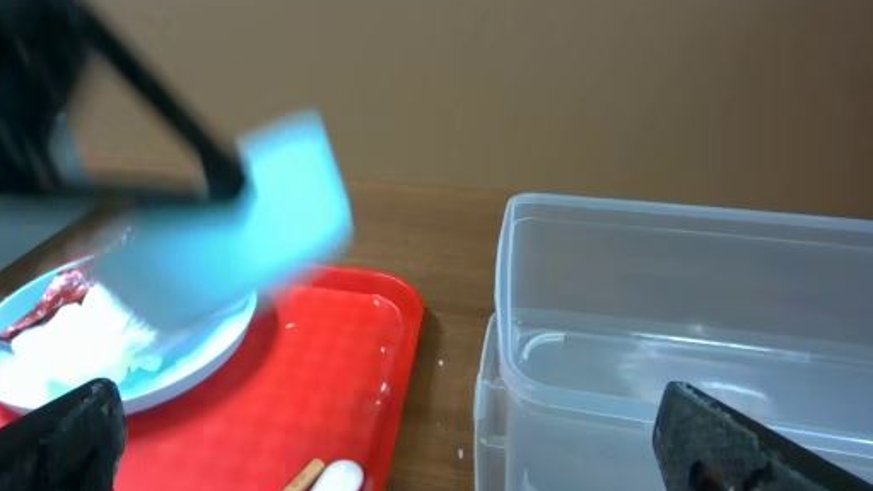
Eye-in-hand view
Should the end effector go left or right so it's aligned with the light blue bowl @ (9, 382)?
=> left
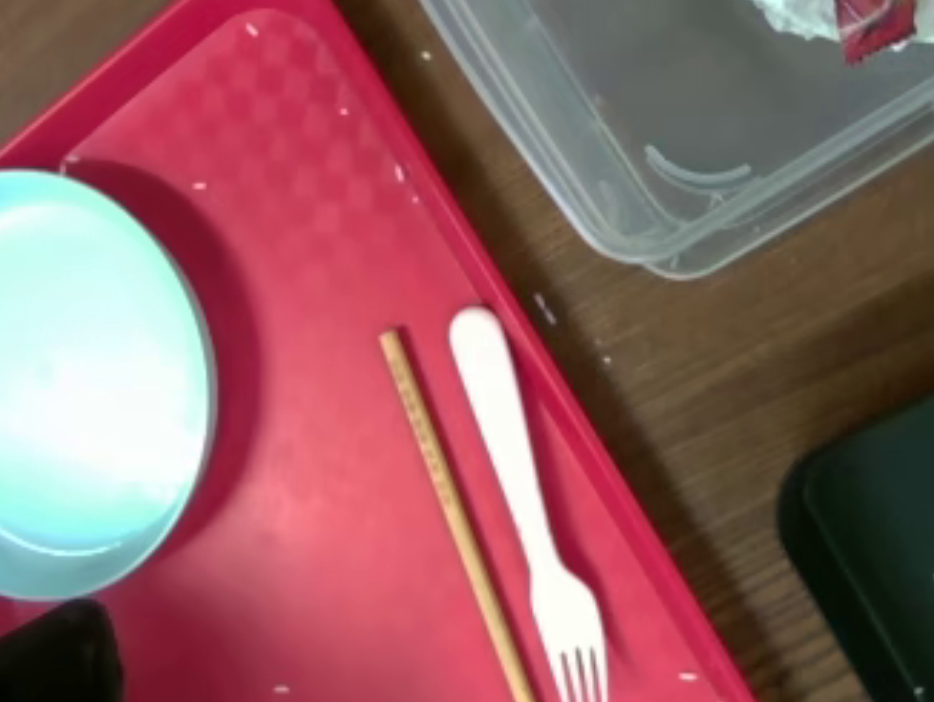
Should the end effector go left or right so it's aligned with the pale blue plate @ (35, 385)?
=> left
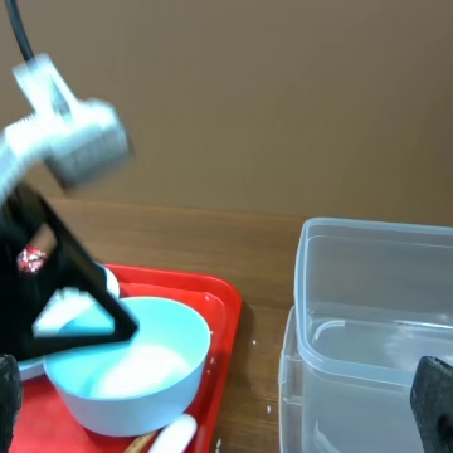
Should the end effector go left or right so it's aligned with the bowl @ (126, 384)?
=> left
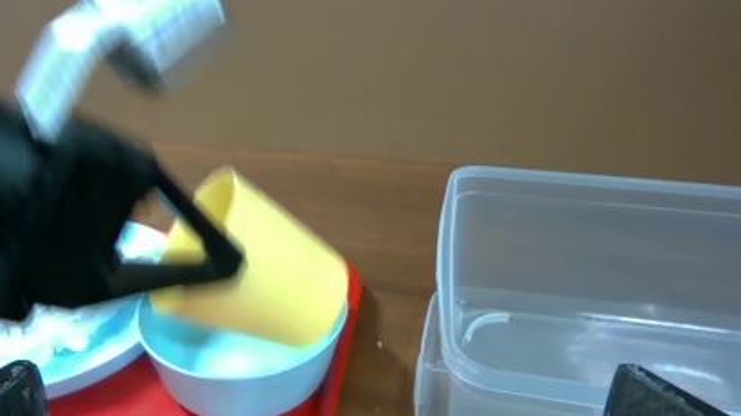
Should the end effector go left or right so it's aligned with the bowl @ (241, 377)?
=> left
